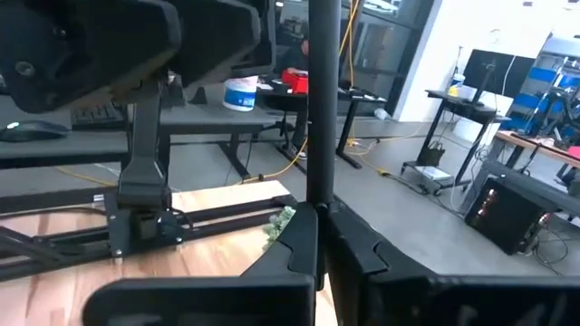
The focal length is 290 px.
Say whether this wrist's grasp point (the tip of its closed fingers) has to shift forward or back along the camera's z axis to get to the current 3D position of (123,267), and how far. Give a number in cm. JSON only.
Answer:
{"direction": "forward", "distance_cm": 41.3}

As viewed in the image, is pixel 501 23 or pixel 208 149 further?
pixel 501 23

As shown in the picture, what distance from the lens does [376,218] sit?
8.007 ft

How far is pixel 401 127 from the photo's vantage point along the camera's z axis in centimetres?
516.6

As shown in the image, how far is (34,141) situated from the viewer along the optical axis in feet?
2.300

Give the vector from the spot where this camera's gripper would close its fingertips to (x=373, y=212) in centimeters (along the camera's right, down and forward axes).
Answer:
(65.7, 40.2, 241.3)

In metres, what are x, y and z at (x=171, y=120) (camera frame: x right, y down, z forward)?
(-0.350, -0.120, 0.826)

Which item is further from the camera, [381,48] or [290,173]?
[381,48]

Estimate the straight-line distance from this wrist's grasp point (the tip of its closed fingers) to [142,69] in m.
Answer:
0.094

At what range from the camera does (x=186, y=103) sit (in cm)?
96.5

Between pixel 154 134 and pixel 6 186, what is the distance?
1.946m

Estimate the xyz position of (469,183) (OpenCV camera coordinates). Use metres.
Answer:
(1.873, 0.217, 3.150)

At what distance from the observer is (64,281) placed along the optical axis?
0.476 m

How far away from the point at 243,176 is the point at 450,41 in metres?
4.163

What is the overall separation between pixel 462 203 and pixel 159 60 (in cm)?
326.4

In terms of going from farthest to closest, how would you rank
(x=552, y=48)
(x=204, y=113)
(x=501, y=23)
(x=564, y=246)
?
(x=501, y=23) → (x=552, y=48) → (x=564, y=246) → (x=204, y=113)

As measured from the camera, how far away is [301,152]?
314.3 centimetres

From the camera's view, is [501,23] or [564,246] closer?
[564,246]

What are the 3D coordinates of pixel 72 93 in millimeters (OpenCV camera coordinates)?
(-93, -29, 121)

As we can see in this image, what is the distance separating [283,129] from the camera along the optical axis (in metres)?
3.352

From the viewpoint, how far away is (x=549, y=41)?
3.865 m

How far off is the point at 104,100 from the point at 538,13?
5.431m

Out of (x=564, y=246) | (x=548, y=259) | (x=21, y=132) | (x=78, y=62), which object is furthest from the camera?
(x=564, y=246)

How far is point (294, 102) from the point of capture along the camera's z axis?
8.549 feet

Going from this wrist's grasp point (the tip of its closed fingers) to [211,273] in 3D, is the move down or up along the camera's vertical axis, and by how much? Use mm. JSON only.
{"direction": "down", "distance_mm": 190}

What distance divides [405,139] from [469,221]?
211.7 centimetres

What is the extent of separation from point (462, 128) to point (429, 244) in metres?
2.565
